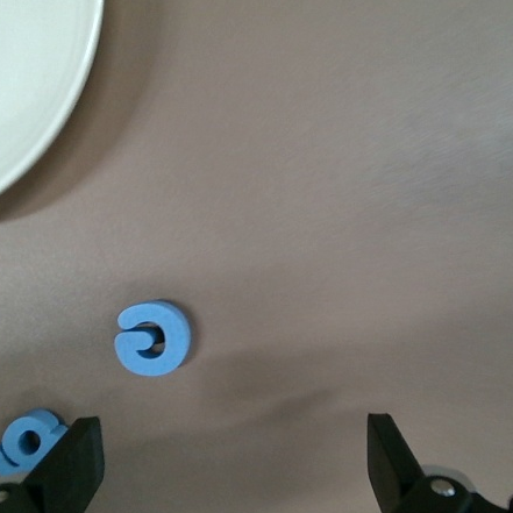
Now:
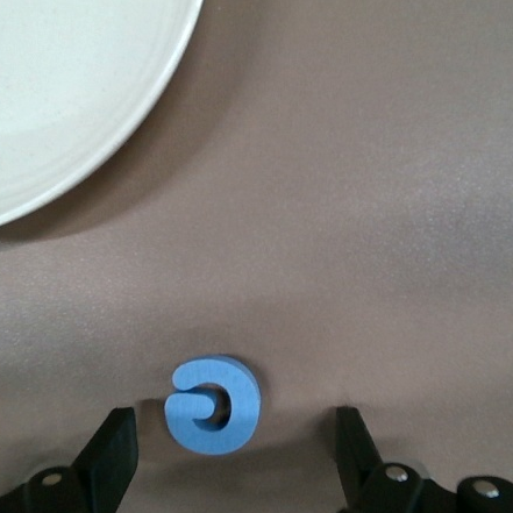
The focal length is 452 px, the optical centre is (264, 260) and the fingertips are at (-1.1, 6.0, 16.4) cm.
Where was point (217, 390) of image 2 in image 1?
[154, 327]
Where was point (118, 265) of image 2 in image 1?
[67, 237]
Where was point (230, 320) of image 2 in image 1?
[161, 272]
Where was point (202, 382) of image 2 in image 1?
[141, 321]
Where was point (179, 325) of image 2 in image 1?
[121, 280]
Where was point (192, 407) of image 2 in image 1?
[135, 342]
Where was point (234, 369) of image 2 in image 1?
[164, 309]
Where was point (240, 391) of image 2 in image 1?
[170, 326]
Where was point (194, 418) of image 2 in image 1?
[138, 349]
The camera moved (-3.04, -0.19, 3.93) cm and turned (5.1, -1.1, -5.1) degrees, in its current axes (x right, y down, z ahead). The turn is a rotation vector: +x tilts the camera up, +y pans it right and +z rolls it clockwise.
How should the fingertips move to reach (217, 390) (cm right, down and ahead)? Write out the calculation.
In image 1: (154, 327)
Lens distortion: small
With the camera's turn undone = (154, 327) rotated by (-5.1, 1.1, 5.1) degrees = (154, 358)
Disparity in x = 154 - 217 = -63 px
Pixels from centre = 154 - 264 = -110 px
Depth = (focal length · move right - pixels from centre · move ahead) / disparity = (452 · (-3.04) - (-110) · 3.93) / (-63) = (-1374.08 - (-432.3)) / (-63) = -941.78 / (-63) = 14.9 cm
Right of the camera = (x - centre x) · depth / focal length = (217 - 264) · 14.9 / 452 = -1.5 cm
Down from the camera = (y - centre y) · depth / focal length = (390 - 260) · 14.9 / 452 = 4.3 cm
From the fingertips = (right, down, depth) - fingertips = (-1.5, 4.3, 14.9) - (-1.1, 6.0, 16.4) = (-0.4, -1.7, -1.5) cm
Between the fingers? no
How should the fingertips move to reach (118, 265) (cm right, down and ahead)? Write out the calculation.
In image 1: (67, 237)
Lens distortion: small
With the camera's turn undone = (67, 237) rotated by (-5.1, 1.1, 5.1) degrees = (79, 260)
Disparity in x = 79 - 118 = -39 px
Pixels from centre = 79 - 264 = -185 px
Depth = (focal length · move right - pixels from centre · move ahead) / disparity = (452 · (-3.04) - (-185) · 3.93) / (-39) = (-1374.08 - (-727.05)) / (-39) = -647.03 / (-39) = 16.6 cm
Right of the camera = (x - centre x) · depth / focal length = (118 - 264) · 16.6 / 452 = -5.4 cm
Down from the camera = (y - centre y) · depth / focal length = (265 - 260) · 16.6 / 452 = 0.2 cm
From the fingertips = (right, down, depth) - fingertips = (-5.4, 0.2, 16.6) - (-1.1, 6.0, 16.4) = (-4.3, -5.8, 0.2) cm
Between the fingers? no
